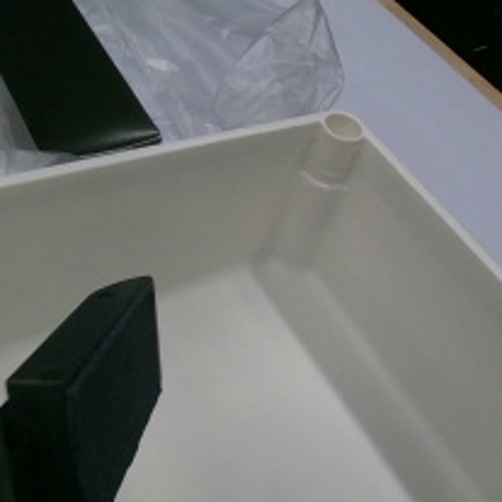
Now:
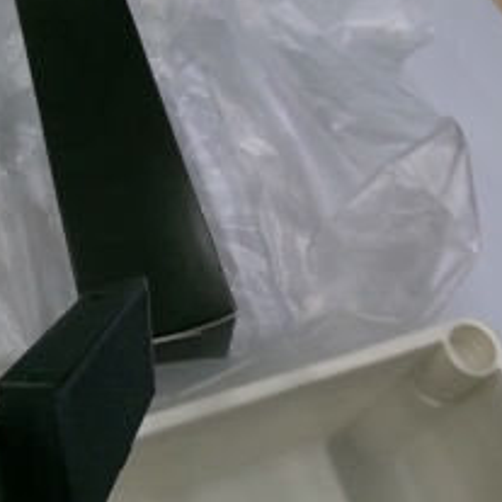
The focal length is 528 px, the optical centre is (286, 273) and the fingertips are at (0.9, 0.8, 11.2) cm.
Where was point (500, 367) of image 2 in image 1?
[368, 138]
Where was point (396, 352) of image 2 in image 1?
[284, 127]
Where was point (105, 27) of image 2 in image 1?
out of view
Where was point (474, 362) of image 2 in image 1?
[346, 134]
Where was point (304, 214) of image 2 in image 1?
[206, 107]
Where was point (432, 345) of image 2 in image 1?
[313, 124]
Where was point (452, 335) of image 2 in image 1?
[327, 120]
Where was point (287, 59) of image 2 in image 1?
out of view
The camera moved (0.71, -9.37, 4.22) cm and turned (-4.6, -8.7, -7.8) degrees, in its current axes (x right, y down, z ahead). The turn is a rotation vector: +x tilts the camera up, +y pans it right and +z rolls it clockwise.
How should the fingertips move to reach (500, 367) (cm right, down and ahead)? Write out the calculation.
Same point in image 1: (368, 138)
Lens distortion: small
With the camera's turn undone = (368, 138) rotated by (4.6, 8.7, 7.8) degrees = (478, 104)
Disparity in y = 104 - 367 = -263 px
Pixels from centre = 104 - 273 = -169 px
Depth = (focal length * move down - pixels from centre * move ahead) / disparity = (528 * (-9.37) - (-169) * 4.22) / (-263) = (-4947.36 - (-713.18)) / (-263) = -4234.18 / (-263) = 16.1 cm
Right of the camera = (x - centre x) * depth / focal length = (500 - 286) * 16.1 / 528 = 6.5 cm
Down from the camera = (y - centre y) * depth / focal length = (367 - 273) * 16.1 / 528 = 2.9 cm
From the fingertips = (right, down, depth) - fingertips = (6.5, 2.9, 16.1) - (0.9, 0.8, 11.2) = (5.6, 2.1, 4.9) cm
Between the fingers? no
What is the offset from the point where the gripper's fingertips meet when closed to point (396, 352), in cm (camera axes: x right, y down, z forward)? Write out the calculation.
Same point in image 1: (284, 127)
Lens distortion: small
With the camera's turn undone = (284, 127) rotated by (4.6, 8.7, 7.8) degrees = (389, 85)
Disparity in y = 85 - 352 = -267 px
Pixels from centre = 85 - 273 = -188 px
Depth = (focal length * move down - pixels from centre * move ahead) / disparity = (528 * (-9.37) - (-188) * 4.22) / (-267) = (-4947.36 - (-793.36)) / (-267) = -4154 / (-267) = 15.6 cm
Right of the camera = (x - centre x) * depth / focal length = (396 - 286) * 15.6 / 528 = 3.2 cm
Down from the camera = (y - centre y) * depth / focal length = (352 - 273) * 15.6 / 528 = 2.3 cm
From the fingertips = (right, down, depth) - fingertips = (3.2, 2.3, 15.6) - (0.9, 0.8, 11.2) = (2.3, 1.5, 4.4) cm
Between the fingers? no
